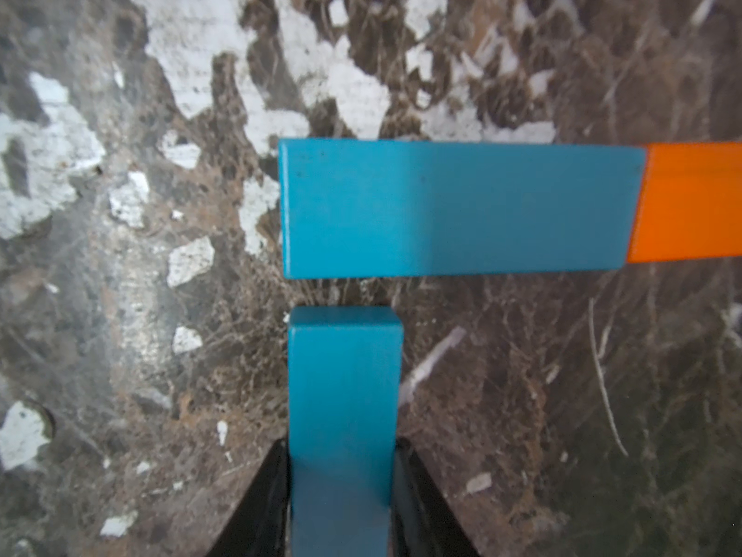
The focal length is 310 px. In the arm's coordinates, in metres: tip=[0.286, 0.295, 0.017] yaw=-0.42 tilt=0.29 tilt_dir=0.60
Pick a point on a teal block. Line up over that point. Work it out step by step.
Teal block: pixel (344, 343)
Going straight down, the gripper lands at: (341, 457)
Error right in the image: about -0.001 m
Error up in the image: about 0.040 m
Image right, in the arm's axes = (cos(yaw), sin(yaw)) = (cos(-0.42), sin(-0.42)) = (0.913, -0.408)
Image up, in the arm's axes = (-sin(yaw), cos(yaw)) = (0.408, 0.913)
Move = error right * image right + error up * image up = -0.001 * (0.913, -0.408) + 0.040 * (0.408, 0.913) = (0.015, 0.037) m
Target = tip + move = (0.286, 0.295) + (0.015, 0.037) = (0.301, 0.332) m
Distance to move = sqrt(0.015^2 + 0.037^2) = 0.040 m
Lined up to begin with (within 0.02 m)? 0.040 >= 0.02, so no
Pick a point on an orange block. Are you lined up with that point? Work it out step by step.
Orange block: pixel (696, 194)
Going straight down, the gripper lands at: (341, 457)
Error right in the image: about 0.090 m
Error up in the image: about 0.073 m
Image right, in the arm's axes = (cos(yaw), sin(yaw)) = (cos(-0.42), sin(-0.42)) = (0.913, -0.408)
Image up, in the arm's axes = (-sin(yaw), cos(yaw)) = (0.408, 0.913)
Move = error right * image right + error up * image up = 0.090 * (0.913, -0.408) + 0.073 * (0.408, 0.913) = (0.112, 0.030) m
Target = tip + move = (0.286, 0.295) + (0.112, 0.030) = (0.398, 0.325) m
Distance to move = sqrt(0.112^2 + 0.030^2) = 0.116 m
Lined up (within 0.02 m)? 0.116 >= 0.02, so no
